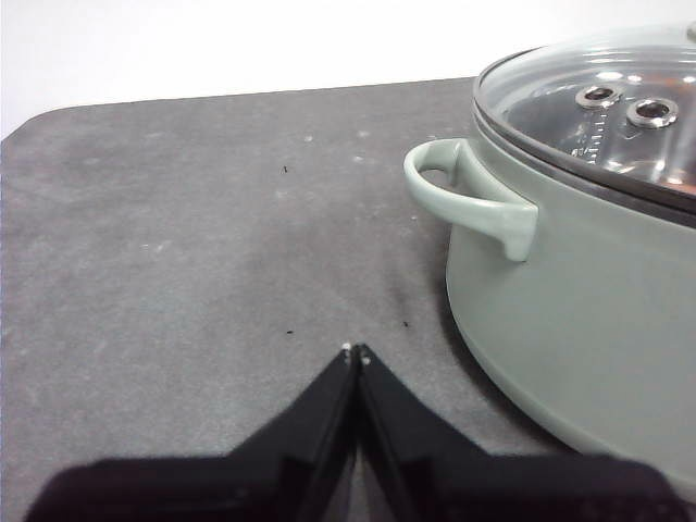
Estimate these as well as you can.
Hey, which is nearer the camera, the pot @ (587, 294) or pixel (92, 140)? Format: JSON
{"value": "pot @ (587, 294)"}

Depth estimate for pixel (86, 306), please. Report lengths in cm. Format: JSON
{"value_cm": 33.2}

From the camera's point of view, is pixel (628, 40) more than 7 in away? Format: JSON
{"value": true}

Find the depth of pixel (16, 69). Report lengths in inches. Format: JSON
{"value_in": 25.4}

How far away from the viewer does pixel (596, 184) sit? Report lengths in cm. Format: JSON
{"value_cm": 16.2}

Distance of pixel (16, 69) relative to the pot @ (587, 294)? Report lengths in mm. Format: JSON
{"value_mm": 753}

